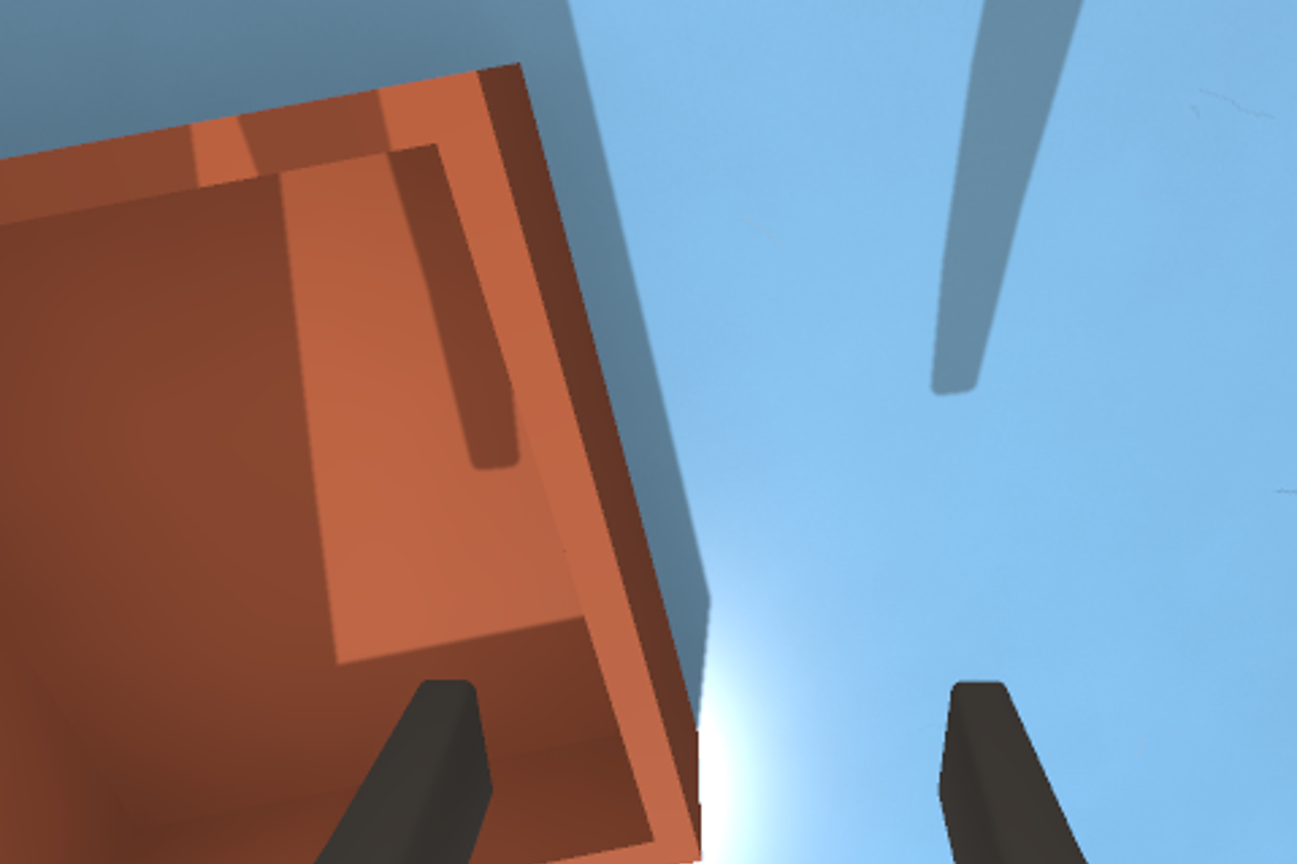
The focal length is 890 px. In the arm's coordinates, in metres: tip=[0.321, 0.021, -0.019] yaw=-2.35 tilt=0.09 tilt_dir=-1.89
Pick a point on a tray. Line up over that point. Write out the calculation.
Tray: at (264, 524)
Where the gripper would land: (707, 582)
Offset right in the image ≈ -0.076 m
Offset up in the image ≈ 0.018 m
Image right, in the arm's axes = (cos(yaw), sin(yaw)) = (cos(-2.35), sin(-2.35)) = (-0.703, -0.711)
Image up, in the arm's axes = (-sin(yaw), cos(yaw)) = (0.711, -0.703)
Move = offset right × image right + offset up × image up = -0.076 × (-0.703, -0.711) + 0.018 × (0.711, -0.703) = (0.066, 0.041) m
Goal = tip + move = (0.321, 0.021) + (0.066, 0.041) = (0.387, 0.062) m
Length of the move = √(0.066² + 0.041²) = 0.078 m
Already lined up (within 0.02 m)? 0.078 ≥ 0.02, so no
